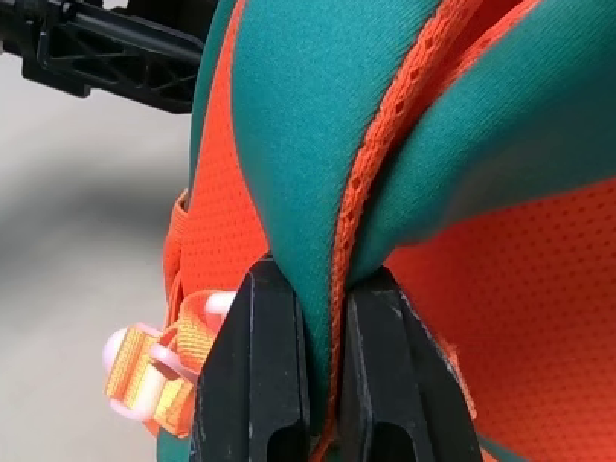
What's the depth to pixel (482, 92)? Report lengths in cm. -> 9.1 centimeters.
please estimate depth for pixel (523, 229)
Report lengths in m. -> 0.150 meters.
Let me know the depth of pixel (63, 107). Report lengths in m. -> 0.464 meters.
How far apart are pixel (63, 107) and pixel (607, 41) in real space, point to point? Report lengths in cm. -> 45.0 centimeters.
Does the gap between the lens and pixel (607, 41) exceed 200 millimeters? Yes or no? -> No.
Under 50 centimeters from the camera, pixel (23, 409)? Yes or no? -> Yes.
